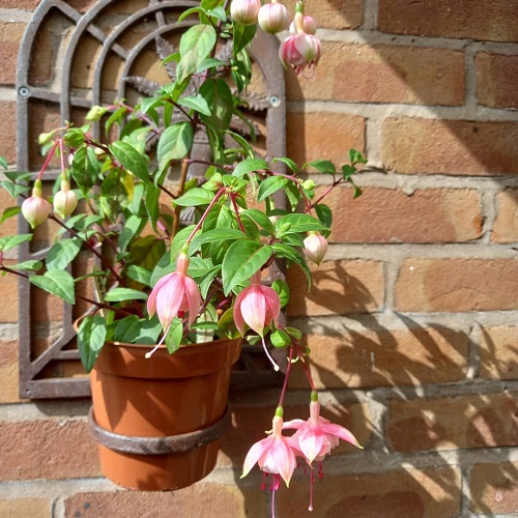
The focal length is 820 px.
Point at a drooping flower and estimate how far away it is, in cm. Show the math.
Pixel: (318, 434)
Opposite edges: (284, 424), (361, 447)
Size in the image = √((361 − 284)² + (447 − 424)²) = 80 px
Real size ≈ 8.0 cm
Distance = focal length × real size / size in the image = 820 × 8.0 / 80 = 82.0 cm
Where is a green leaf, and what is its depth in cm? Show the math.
Pixel: (91, 339)
Opposite edges: (86, 371), (94, 315)
Size in the image = √((94 − 86)² + (371 − 315)²) = 57 px
Real size ≈ 5.8 cm
Distance = focal length × real size / size in the image = 820 × 5.8 / 57 = 83.4 cm
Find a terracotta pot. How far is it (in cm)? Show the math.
Pixel: (161, 412)
Opposite edges: (115, 482), (218, 340)
Size in the image = √((218 − 115)² + (482 − 340)²) = 175 px
Real size ≈ 18.7 cm
Distance = focal length × real size / size in the image = 820 × 18.7 / 175 = 87.6 cm
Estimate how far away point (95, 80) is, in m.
0.997
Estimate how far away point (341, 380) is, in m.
1.078
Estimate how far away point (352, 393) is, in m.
1.085
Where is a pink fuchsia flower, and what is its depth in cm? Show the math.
Pixel: (175, 295)
Opposite edges: (163, 328), (188, 257)
Size in the image = √((188 − 163)² + (328 − 257)²) = 75 px
Real size ≈ 6.6 cm
Distance = focal length × real size / size in the image = 820 × 6.6 / 75 = 72.2 cm
